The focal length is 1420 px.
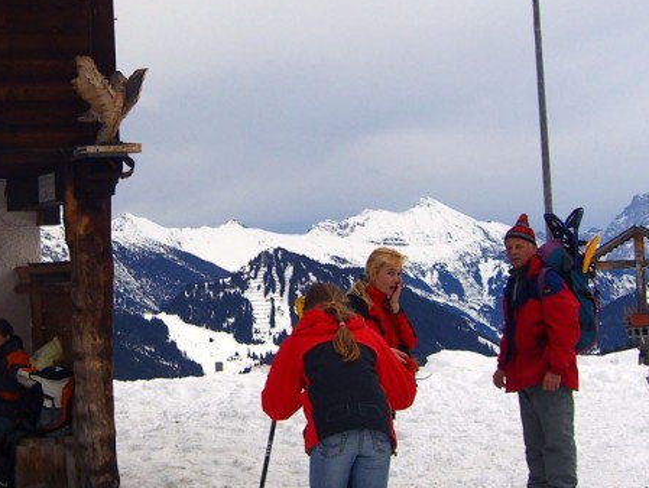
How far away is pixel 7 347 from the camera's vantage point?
1029cm

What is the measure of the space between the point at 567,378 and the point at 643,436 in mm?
3711

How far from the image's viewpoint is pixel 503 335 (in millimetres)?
9308

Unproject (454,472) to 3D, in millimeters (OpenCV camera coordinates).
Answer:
(1107, 1962, 12371)

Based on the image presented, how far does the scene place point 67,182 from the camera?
957 centimetres

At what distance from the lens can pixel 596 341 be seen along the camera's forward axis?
916cm

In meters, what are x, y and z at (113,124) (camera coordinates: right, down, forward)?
(-1.41, -0.80, 9.42)

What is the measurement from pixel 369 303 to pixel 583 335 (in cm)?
163

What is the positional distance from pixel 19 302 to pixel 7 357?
1.33m

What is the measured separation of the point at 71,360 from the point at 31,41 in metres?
2.55

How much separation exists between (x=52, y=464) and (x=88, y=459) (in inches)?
12.6

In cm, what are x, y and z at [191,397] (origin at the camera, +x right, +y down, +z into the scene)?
(-153, 177, 1632)

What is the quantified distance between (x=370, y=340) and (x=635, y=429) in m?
6.95

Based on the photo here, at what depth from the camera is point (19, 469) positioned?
9786 mm

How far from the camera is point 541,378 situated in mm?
9088

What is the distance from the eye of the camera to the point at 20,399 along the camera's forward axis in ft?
33.9

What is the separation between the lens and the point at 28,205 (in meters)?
11.1

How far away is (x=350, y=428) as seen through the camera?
6.00 metres
